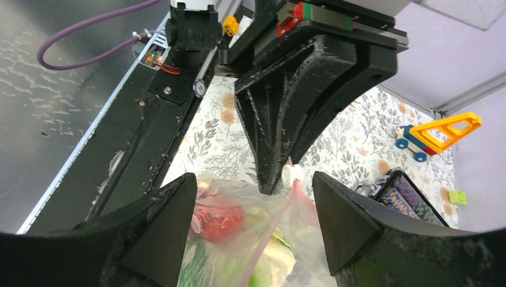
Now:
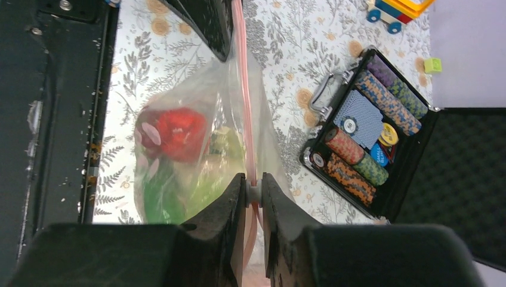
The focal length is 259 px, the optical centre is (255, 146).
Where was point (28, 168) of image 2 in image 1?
[93, 202]
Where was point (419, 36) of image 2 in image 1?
[444, 169]
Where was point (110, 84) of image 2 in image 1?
[177, 151]
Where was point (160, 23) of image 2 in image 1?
[228, 114]
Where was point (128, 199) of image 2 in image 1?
hidden
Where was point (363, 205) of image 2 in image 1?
out of view
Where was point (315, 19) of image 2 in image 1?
[351, 136]
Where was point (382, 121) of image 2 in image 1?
hidden
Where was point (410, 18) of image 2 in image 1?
[435, 152]
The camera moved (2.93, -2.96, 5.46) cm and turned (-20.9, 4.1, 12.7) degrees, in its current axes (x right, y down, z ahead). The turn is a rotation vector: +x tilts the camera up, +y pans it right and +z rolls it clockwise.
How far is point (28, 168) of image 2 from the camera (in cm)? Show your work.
Same point in image 1: (93, 202)
Lens distortion: small
Without the rotation = (93, 202) rotated by (20.9, -4.1, -12.7) degrees = (79, 144)
Shift in x = 79 - 28 = 51 px
Pixels from centre = 79 - 255 = -176 px
Depth = (focal length · move right - pixels from centre · move ahead) / shift = (259 · 2.93 - (-176) · 5.46) / 51 = (758.87 - (-960.96)) / 51 = 1719.83 / 51 = 33.7 cm
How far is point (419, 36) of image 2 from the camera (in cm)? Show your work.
Same point in image 1: (444, 169)
Lens distortion: small
Without the rotation = (444, 169) rotated by (20.9, -4.1, -12.7) degrees = (418, 33)
Shift in y = 33 - 36 = -3 px, too small to triangulate
Depth ≈ 64.4 cm
